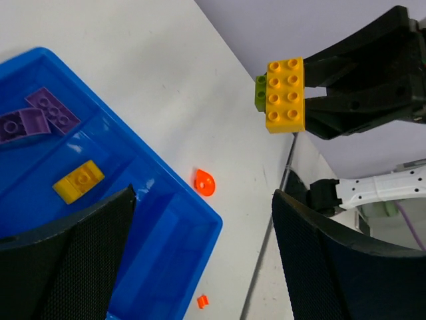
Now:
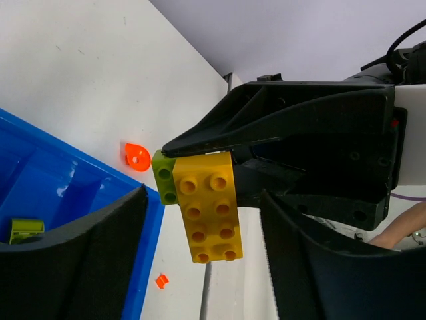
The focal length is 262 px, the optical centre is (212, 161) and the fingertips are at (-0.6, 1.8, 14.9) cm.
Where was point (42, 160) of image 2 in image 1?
[137, 167]
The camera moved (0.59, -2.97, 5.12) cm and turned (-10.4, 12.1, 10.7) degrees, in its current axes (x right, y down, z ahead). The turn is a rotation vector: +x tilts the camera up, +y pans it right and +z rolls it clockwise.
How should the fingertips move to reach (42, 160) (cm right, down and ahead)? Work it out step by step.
Same point in image 1: (137, 167)
Lens distortion: small
With the camera's turn undone = (137, 167) rotated by (10.4, -12.1, -10.7) degrees = (70, 138)
Shift in x = 70 - 42 = 28 px
Pixels from centre = 70 - 212 = -142 px
Depth = (focal length · move right - pixels from centre · move ahead) / shift = (262 · 0.59 - (-142) · 5.12) / 28 = (154.58 - (-727.04)) / 28 = 881.62 / 28 = 31.5 cm
Right of the camera ≈ -20.7 cm
Down from the camera ≈ -0.2 cm
Offset = (right, down, depth) - fingertips = (-20.7, -0.2, 31.5) - (-0.6, 1.8, 14.9) = (-20.1, -2.0, 16.6) cm
Would the fingertips close on that exact spot? no
